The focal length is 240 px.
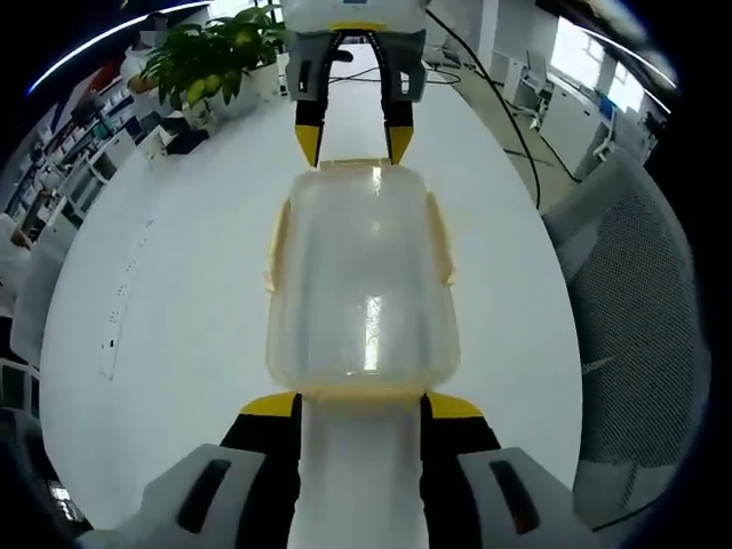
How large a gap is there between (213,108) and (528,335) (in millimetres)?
723

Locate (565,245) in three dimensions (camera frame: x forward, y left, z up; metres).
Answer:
(0.240, -0.276, 0.050)

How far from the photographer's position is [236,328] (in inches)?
8.01

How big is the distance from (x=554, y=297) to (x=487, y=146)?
0.280 metres

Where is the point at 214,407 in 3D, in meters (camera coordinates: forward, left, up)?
(0.169, 0.135, -0.115)

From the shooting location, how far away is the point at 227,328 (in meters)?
0.203

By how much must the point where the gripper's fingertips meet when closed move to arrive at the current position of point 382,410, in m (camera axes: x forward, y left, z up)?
(0.037, -0.017, -0.044)

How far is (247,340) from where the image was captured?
198mm

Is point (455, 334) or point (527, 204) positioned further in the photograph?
point (527, 204)

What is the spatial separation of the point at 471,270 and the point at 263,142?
38.8cm

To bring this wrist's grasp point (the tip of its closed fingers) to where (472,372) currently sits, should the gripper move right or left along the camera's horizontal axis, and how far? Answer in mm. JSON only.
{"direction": "right", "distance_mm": 96}

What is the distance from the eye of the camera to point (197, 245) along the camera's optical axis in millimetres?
252

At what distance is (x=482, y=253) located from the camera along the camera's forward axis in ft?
0.759

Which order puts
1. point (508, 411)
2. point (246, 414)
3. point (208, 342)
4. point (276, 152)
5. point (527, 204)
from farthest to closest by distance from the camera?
1. point (276, 152)
2. point (527, 204)
3. point (208, 342)
4. point (508, 411)
5. point (246, 414)

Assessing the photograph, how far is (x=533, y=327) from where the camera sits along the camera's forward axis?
0.192 m

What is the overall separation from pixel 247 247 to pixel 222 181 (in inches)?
6.37

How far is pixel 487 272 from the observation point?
0.724 feet

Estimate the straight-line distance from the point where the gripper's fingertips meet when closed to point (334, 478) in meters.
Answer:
0.108

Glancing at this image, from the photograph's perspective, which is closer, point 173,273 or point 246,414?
point 246,414

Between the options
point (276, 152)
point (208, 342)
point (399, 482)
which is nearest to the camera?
point (399, 482)

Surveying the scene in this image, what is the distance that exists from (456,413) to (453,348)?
0.111 metres

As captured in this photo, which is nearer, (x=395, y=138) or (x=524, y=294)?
(x=395, y=138)

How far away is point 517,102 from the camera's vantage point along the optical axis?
222.9 cm

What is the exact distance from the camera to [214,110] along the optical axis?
0.388 m

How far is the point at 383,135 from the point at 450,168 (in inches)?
4.87

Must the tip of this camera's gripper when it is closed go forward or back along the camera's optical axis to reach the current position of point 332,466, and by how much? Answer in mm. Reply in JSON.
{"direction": "forward", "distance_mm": 24}

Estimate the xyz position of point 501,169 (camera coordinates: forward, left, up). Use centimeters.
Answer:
(30.0, -21.4, 17.3)
